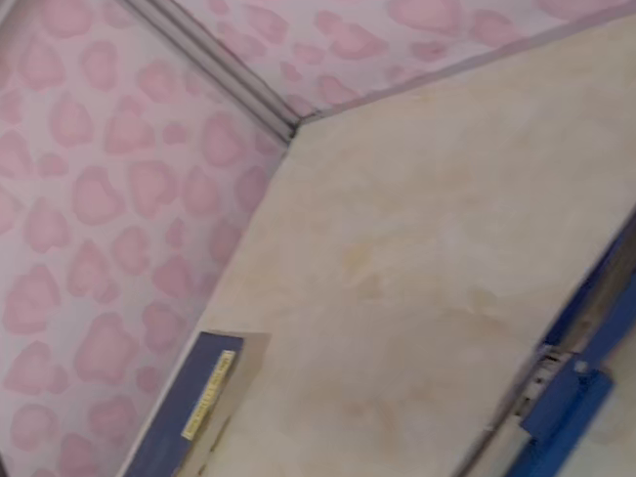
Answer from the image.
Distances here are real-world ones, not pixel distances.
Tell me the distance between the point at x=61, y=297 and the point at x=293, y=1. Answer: 422 mm.
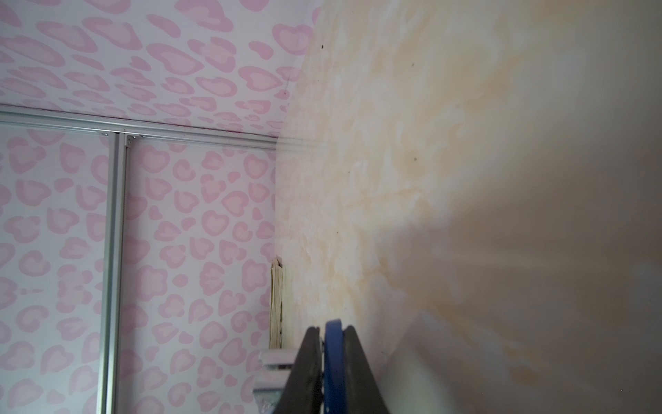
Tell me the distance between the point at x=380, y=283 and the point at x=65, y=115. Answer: 814 mm.
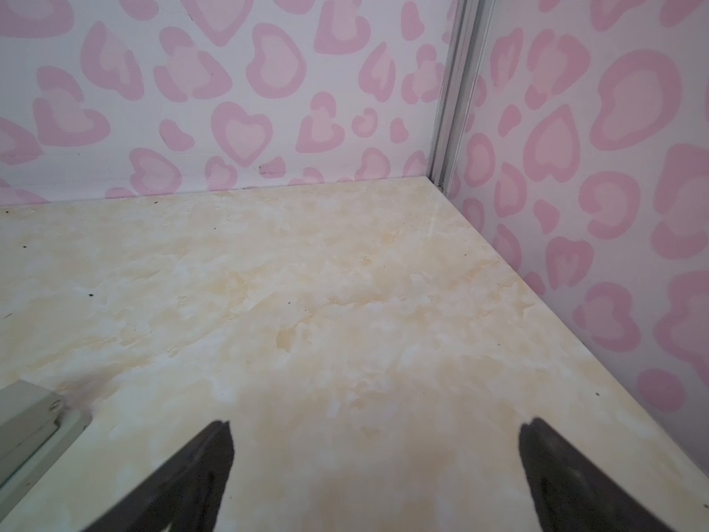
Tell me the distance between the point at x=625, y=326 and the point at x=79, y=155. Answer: 616 mm.
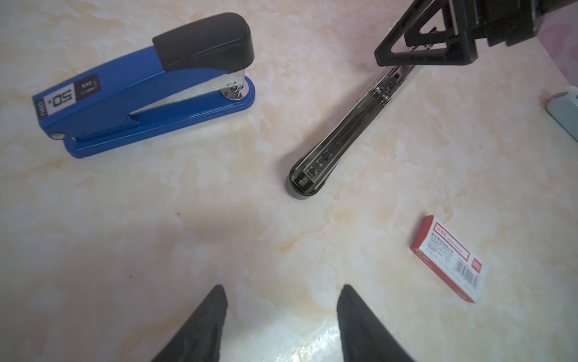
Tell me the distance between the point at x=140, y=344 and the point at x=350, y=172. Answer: 205 mm.
